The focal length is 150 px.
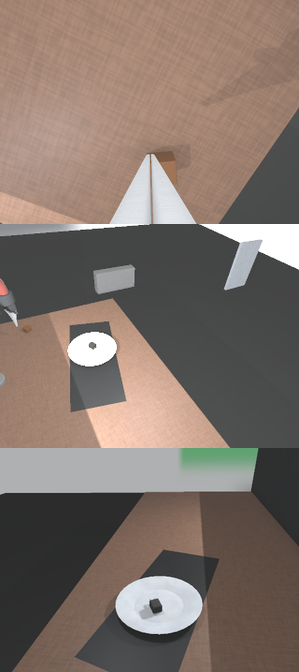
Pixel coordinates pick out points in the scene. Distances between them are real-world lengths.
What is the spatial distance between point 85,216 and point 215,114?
0.795ft

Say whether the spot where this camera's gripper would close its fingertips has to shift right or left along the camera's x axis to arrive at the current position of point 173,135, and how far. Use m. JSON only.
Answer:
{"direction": "right", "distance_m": 0.031}

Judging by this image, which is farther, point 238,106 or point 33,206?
point 33,206

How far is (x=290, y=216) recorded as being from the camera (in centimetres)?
115.6

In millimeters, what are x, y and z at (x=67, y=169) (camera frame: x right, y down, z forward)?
(-116, 81, 204)

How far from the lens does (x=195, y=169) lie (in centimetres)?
20.7

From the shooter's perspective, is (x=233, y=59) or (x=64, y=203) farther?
(x=64, y=203)

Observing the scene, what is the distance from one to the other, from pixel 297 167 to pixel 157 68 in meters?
1.476

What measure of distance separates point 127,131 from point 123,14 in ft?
0.457

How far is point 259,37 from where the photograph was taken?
172mm

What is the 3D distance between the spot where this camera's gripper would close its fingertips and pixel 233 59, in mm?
155

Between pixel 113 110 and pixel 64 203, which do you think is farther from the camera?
pixel 64 203

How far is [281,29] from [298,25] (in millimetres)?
20

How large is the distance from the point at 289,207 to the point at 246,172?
149.5 centimetres

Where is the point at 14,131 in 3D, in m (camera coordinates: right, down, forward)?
(-0.179, 0.025, 0.192)

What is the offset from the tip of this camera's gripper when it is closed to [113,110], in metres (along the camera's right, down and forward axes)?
(-0.047, -0.039, 0.068)

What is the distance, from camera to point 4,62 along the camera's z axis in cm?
17.5

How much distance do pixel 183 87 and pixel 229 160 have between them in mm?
124

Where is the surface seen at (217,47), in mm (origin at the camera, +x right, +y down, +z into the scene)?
(82, -77, 174)

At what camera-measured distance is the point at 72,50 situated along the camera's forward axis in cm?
17.3

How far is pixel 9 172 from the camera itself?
0.670ft

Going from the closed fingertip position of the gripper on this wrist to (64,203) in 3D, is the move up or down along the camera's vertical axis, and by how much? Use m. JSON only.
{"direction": "down", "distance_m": 0.099}

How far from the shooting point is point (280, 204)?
3.716 feet

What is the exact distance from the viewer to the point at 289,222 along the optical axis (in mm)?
1168

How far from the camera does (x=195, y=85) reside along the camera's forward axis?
183 millimetres
